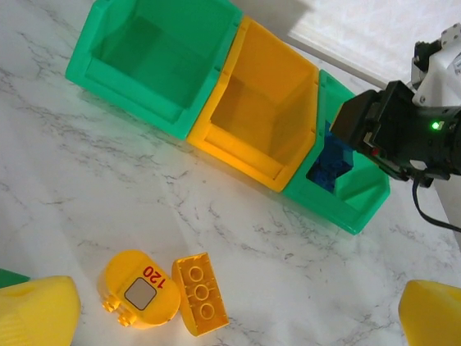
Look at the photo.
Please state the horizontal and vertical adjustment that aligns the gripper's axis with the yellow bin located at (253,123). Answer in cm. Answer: 1.6 cm to the right / 5.4 cm down
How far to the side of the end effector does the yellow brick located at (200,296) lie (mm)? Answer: 34 mm to the left
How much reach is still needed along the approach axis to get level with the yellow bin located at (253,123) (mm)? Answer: 349 mm
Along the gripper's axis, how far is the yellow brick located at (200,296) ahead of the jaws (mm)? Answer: 128 mm
